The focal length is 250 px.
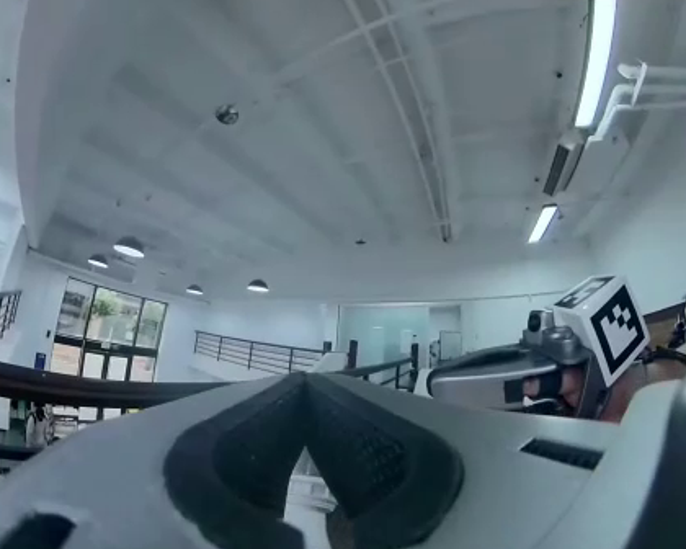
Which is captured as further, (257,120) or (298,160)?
(298,160)

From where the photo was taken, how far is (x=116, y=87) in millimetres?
1751

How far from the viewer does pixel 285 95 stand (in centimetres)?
231.5

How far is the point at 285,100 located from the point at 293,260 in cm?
469.7

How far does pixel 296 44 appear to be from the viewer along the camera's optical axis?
174.6 cm

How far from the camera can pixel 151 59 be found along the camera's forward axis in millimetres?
1594

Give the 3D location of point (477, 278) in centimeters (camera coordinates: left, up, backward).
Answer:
(-298.5, -12.2, -526.7)

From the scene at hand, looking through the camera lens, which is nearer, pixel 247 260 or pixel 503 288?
pixel 503 288

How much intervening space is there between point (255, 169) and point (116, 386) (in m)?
3.743

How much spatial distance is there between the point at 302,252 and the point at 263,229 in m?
1.347

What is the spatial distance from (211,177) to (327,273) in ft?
11.978

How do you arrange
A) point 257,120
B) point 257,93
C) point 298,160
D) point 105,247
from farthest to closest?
point 105,247, point 298,160, point 257,120, point 257,93

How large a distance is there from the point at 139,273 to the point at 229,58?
253.62 inches

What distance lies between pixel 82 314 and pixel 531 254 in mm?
11505

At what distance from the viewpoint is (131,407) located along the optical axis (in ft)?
1.787

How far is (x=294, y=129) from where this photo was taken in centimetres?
282.9

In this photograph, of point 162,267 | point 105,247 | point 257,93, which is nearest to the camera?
point 257,93

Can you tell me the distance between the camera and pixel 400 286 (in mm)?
5811

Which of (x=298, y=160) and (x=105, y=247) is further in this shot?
(x=105, y=247)

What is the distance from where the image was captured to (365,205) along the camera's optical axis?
179.22 inches

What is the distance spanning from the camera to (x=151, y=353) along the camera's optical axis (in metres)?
6.231

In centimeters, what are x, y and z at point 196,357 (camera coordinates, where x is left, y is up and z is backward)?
(426.0, -255.9, -641.3)

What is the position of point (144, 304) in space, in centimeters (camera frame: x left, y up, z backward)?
(598.8, -105.2, -608.4)
